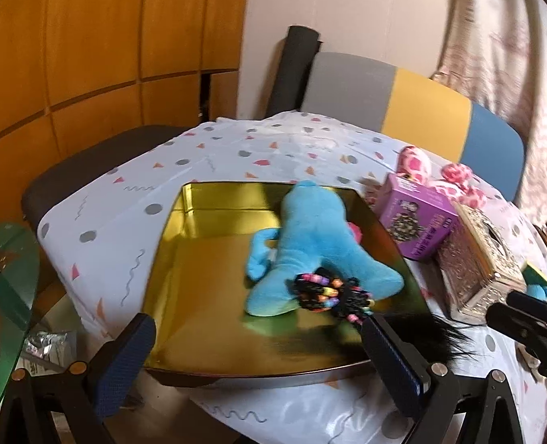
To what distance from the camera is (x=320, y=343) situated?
0.759 feet

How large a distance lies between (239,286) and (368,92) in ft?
3.38

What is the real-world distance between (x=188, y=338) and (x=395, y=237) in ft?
1.03

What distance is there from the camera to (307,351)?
222mm

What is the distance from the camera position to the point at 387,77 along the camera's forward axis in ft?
2.86

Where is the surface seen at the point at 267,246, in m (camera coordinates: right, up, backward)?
(-0.007, -0.029, -0.292)

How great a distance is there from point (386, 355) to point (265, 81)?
5.088 ft

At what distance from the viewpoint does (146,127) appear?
744mm

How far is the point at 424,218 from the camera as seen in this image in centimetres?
31.0

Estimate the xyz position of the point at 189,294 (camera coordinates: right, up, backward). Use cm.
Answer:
(-9.4, -8.2, -25.9)

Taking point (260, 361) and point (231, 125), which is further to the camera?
point (231, 125)

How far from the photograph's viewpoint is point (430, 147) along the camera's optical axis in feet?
2.88

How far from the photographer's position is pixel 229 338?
0.736ft

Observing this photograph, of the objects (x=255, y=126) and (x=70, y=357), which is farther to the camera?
(x=255, y=126)

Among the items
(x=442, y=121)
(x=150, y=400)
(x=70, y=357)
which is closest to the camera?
(x=70, y=357)

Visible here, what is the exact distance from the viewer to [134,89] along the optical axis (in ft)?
2.41

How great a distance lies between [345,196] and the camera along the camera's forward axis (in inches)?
15.46

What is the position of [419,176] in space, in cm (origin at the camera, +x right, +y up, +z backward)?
(26.8, 8.9, -39.1)

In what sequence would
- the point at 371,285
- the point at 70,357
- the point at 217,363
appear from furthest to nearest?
the point at 70,357
the point at 371,285
the point at 217,363

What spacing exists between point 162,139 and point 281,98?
73.2 cm

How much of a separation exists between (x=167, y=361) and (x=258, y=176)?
383 millimetres

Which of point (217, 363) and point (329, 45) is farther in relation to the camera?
point (329, 45)

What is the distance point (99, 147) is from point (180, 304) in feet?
2.11
